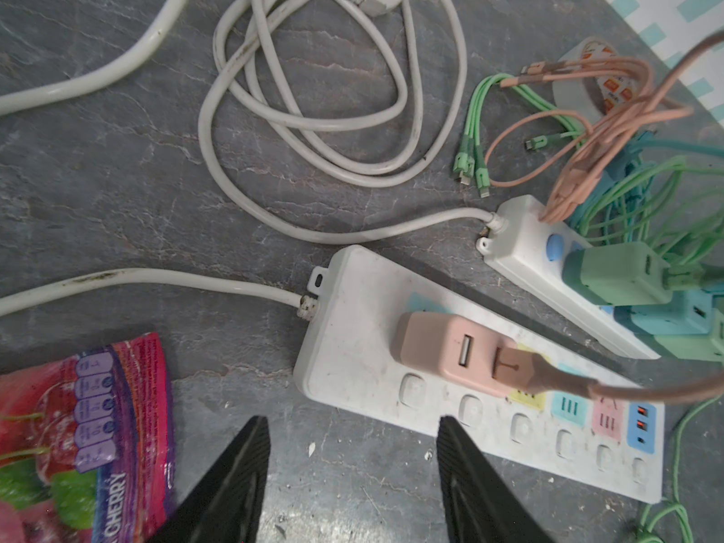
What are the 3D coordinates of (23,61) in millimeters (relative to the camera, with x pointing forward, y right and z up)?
(133, -160, 92)

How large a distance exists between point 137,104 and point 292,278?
0.388 ft

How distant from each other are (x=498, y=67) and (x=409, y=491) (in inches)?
12.66

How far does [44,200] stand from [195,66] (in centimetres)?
10.0

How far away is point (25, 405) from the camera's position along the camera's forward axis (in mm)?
108

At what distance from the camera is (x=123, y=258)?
144mm

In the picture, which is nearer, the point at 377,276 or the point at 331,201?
the point at 377,276

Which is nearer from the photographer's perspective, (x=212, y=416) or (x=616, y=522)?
(x=212, y=416)

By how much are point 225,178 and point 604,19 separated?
461 mm

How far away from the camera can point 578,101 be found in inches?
11.10

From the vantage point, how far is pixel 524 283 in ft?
0.788

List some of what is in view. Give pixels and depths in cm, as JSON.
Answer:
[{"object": "salmon plug", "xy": [441, 350], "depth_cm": 12.9}]

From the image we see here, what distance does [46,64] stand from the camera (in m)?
0.137

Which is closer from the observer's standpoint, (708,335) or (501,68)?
(708,335)

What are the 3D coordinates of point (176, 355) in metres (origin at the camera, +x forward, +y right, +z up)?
(0.150, -0.094, -0.040)

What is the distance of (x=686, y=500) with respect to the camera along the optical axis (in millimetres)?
313

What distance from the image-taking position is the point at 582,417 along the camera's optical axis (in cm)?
22.1

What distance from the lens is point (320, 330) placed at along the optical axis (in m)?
0.154
